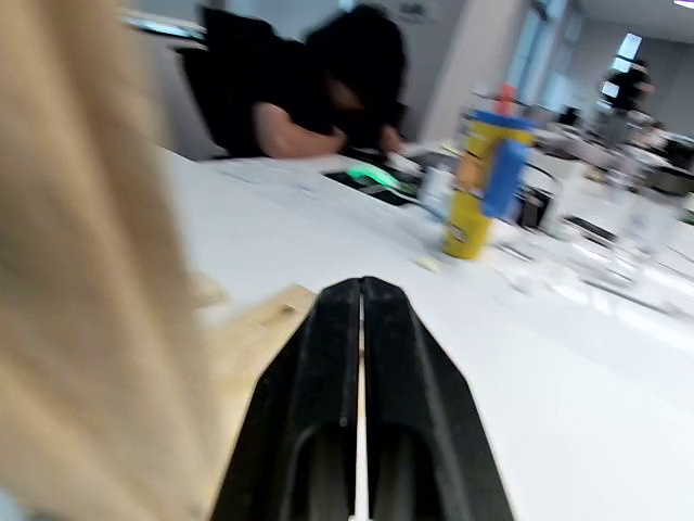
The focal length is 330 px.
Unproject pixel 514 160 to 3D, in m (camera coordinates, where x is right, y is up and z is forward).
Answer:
(0.199, 0.142, 0.403)

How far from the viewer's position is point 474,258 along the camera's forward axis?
20.77 inches

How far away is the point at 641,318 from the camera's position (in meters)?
0.452

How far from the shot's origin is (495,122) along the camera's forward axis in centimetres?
42.8

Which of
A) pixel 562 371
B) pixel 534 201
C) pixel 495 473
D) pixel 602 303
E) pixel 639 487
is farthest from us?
pixel 534 201

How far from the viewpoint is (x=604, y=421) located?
0.938ft

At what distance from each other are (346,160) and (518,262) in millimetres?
600

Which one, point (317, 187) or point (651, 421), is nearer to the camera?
point (651, 421)

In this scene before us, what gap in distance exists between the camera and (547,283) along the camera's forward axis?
489mm

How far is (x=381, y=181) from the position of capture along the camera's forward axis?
767 millimetres

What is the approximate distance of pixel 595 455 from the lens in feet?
0.838

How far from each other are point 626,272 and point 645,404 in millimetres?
294

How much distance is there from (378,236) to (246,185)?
0.953 feet

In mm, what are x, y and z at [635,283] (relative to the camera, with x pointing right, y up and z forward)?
(460, -11, 530)

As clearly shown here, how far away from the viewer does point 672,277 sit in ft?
1.956

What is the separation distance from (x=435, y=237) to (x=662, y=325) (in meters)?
0.337

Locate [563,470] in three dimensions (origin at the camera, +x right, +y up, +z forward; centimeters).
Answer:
(15.5, -14.2, 24.0)

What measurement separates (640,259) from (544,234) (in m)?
0.198

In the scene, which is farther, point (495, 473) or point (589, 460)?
point (589, 460)

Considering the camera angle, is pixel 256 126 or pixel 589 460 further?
pixel 256 126

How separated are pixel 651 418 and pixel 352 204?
52.9 centimetres

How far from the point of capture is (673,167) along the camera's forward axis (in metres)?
0.462

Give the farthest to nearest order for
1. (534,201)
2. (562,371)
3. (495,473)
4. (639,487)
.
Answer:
1. (534,201)
2. (562,371)
3. (639,487)
4. (495,473)
